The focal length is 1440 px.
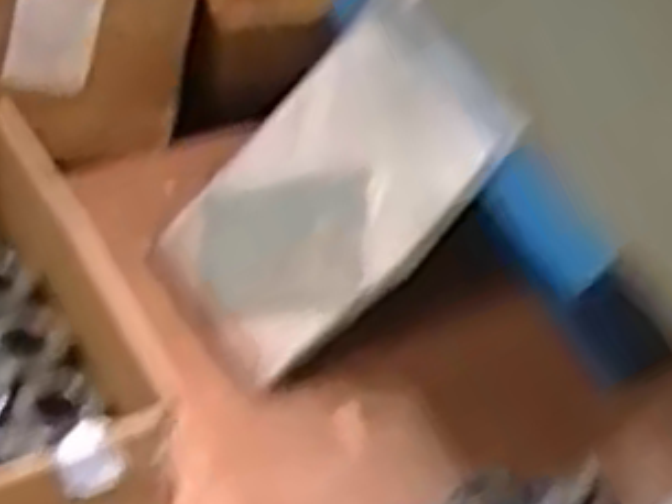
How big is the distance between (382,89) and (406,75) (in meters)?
0.026

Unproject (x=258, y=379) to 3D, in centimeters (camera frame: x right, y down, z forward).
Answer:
(-5.7, 9.4, 106.3)

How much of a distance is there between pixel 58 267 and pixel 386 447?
0.884ft

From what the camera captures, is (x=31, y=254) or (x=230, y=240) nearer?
(x=31, y=254)

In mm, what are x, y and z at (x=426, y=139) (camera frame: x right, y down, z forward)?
(65, -81, 1035)

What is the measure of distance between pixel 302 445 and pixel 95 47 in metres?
0.375

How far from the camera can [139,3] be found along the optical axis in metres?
1.176

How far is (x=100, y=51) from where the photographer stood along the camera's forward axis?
1187 mm

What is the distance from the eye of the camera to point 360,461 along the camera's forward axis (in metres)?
1.035

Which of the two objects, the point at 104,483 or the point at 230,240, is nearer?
the point at 104,483

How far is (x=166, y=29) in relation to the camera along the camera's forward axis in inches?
47.03

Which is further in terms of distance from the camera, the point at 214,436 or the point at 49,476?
the point at 214,436

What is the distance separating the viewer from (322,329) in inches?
41.03

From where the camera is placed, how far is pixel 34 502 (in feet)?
2.579

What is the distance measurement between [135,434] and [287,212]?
0.320 m

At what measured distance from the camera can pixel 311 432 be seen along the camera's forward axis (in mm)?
1052

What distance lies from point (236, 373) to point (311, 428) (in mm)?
69

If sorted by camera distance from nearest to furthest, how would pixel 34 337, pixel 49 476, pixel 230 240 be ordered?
pixel 49 476, pixel 34 337, pixel 230 240

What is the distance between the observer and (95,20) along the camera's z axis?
1.157 m

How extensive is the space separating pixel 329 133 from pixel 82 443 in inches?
14.84

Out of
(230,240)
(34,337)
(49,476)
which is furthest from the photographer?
(230,240)

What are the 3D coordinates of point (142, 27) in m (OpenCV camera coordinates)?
(-0.161, -0.187, 1.186)

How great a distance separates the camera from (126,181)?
123.4 cm
